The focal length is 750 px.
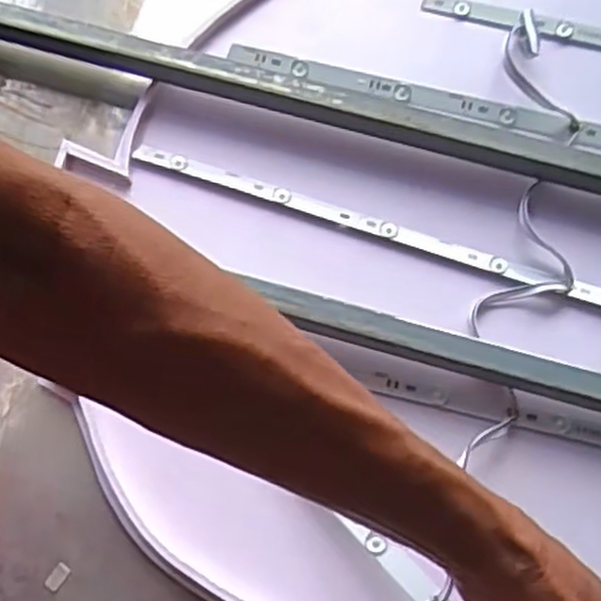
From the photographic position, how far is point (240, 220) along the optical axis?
52.6 cm

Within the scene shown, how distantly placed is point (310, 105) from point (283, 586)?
0.315 meters

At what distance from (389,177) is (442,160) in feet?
0.125

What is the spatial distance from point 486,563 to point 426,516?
0.034 metres

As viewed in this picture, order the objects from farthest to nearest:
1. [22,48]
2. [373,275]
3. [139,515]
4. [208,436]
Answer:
[22,48]
[373,275]
[139,515]
[208,436]

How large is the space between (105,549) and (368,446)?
0.752 feet

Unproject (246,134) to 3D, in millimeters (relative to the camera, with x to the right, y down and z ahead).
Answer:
(-37, -117, 545)

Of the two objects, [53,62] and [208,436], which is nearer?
[208,436]

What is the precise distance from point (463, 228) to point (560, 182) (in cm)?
7.2

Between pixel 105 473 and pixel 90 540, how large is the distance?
0.041 m

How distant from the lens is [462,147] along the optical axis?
51.0cm

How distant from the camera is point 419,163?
0.523 meters

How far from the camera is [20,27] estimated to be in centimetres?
57.0

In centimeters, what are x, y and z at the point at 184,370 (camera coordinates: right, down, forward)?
(-4.4, 2.7, 28.7)

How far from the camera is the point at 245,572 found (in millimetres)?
436

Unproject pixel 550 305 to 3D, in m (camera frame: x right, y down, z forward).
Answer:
(0.163, 0.003, 0.486)

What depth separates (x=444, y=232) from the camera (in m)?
0.506

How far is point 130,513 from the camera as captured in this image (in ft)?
1.471

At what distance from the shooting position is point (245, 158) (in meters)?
0.536

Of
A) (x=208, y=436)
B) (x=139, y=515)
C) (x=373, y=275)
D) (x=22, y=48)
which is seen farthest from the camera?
(x=22, y=48)

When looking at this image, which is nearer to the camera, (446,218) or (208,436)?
(208,436)

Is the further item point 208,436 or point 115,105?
point 115,105

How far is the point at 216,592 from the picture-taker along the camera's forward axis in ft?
1.423
